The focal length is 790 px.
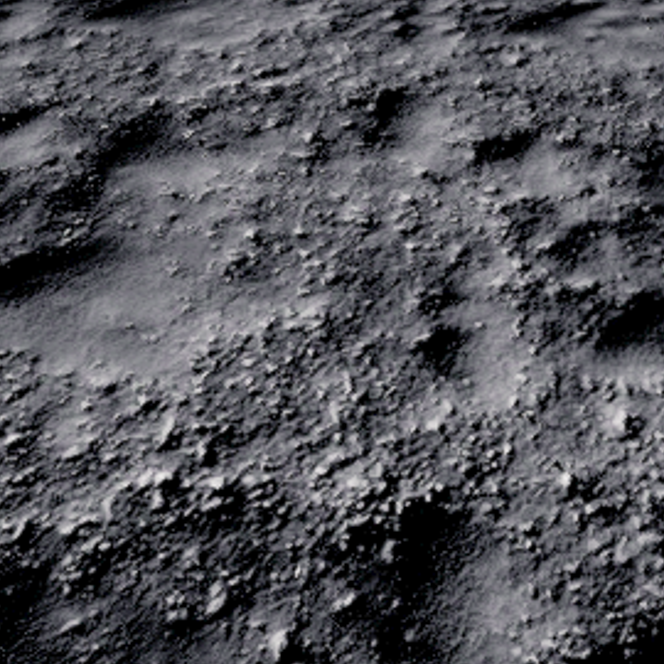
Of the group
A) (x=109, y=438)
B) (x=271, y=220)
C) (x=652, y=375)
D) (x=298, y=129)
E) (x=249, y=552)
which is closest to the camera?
(x=249, y=552)

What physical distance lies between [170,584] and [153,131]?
13.0ft

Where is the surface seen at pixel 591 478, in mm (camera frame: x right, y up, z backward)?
(1333, -780, -4442)

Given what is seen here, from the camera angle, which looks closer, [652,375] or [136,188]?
[652,375]

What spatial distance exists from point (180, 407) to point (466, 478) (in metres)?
1.62

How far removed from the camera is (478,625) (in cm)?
384

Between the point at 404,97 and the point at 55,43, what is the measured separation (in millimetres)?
3375

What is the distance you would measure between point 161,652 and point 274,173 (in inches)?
147

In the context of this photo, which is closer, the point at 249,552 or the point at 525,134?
the point at 249,552

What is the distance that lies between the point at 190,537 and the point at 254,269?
80.0 inches

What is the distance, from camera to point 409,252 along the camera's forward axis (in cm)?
560

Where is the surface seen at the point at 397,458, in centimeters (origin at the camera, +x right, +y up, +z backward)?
(32, -69, -439)

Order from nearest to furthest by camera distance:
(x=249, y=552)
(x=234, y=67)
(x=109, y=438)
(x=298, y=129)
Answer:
(x=249, y=552) < (x=109, y=438) < (x=298, y=129) < (x=234, y=67)

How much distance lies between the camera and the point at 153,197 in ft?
18.9

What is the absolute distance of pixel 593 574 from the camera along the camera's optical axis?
13.4 ft

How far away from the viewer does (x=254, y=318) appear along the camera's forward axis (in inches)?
197

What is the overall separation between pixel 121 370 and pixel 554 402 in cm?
254

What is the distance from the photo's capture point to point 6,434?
4.22m

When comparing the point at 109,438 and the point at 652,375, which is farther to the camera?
the point at 652,375

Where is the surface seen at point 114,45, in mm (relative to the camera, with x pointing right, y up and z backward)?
(-2120, 2750, -7332)

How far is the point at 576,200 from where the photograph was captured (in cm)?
616

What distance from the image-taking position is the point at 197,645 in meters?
3.62

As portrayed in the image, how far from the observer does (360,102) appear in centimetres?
689
